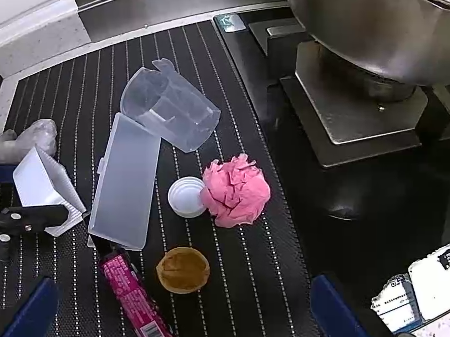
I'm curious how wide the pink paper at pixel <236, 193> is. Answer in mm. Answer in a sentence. The pink paper at pixel <236, 193> has a width of 50 mm.
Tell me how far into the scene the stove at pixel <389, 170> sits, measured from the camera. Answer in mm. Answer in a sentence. Looking through the camera, the stove at pixel <389, 170> is about 223 mm away.
